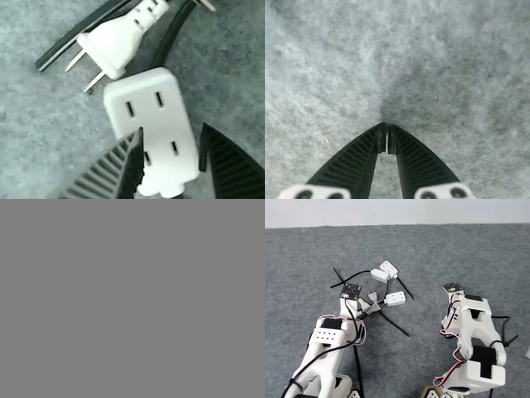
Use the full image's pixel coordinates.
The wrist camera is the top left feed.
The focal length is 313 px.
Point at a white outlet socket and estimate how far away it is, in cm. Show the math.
Position in the image: (151, 128)
Edges: (134, 75), (175, 196)
Apparent size = sqrt((175 - 134)**2 + (196 - 75)**2) = 128 px
Physical size ~ 5.1 cm
Distance from the camera = focal length * physical size / apparent size = 313 * 5.1 / 128 = 12.5 cm
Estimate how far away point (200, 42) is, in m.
0.144
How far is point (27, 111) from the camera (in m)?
0.146
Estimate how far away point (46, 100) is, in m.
0.146
